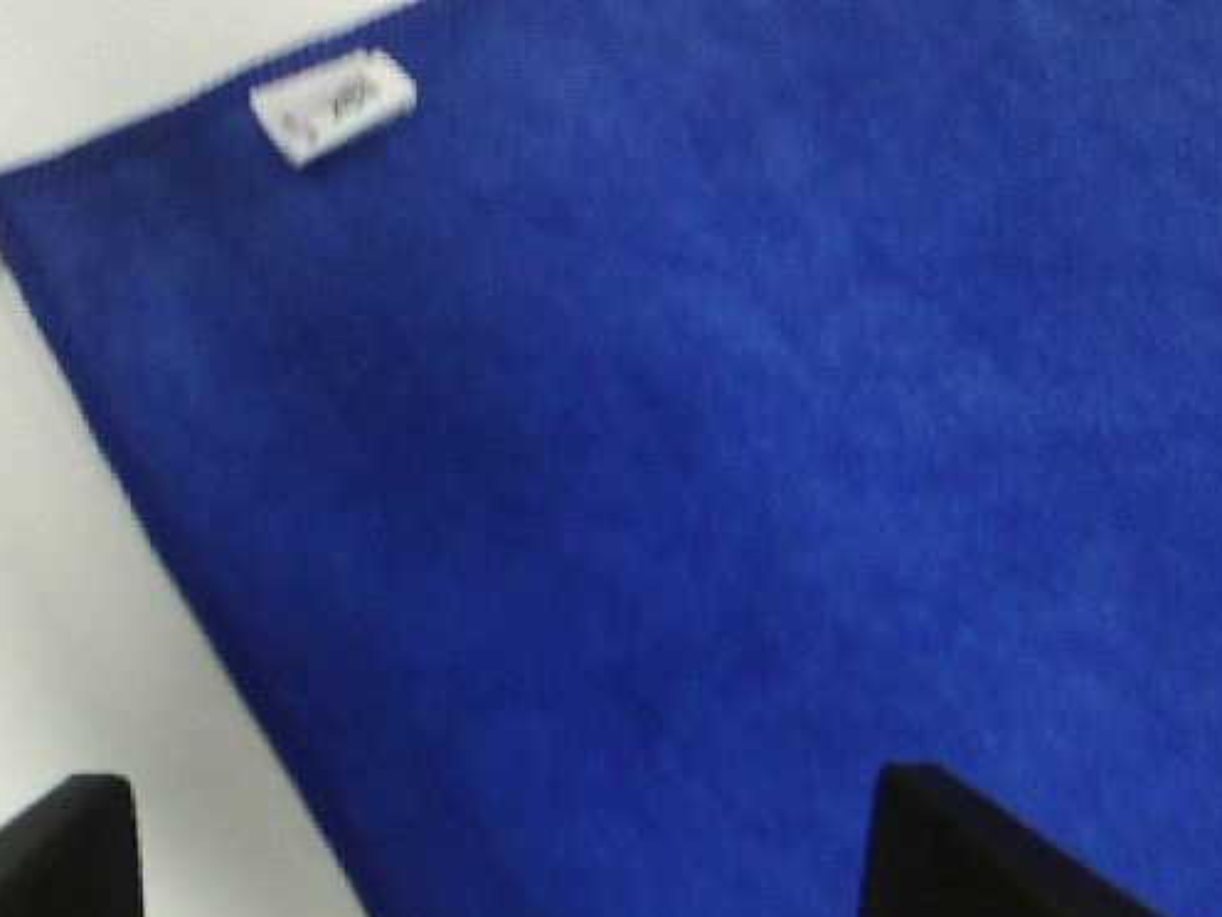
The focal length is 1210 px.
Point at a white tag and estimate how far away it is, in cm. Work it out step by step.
Pixel: (338, 99)
Edges: (267, 132), (397, 66)
Span in the image = √((397 − 267)² + (132 − 66)²) = 146 px
Physical span ≈ 3.0 cm
Depth = focal length × physical span ÷ span in the image = 1210 × 3.0 ÷ 146 = 24.9 cm
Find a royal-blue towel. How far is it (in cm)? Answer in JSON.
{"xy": [755, 405], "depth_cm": 24.5}
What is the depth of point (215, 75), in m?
0.246
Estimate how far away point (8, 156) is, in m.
0.242
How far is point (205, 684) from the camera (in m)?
0.233
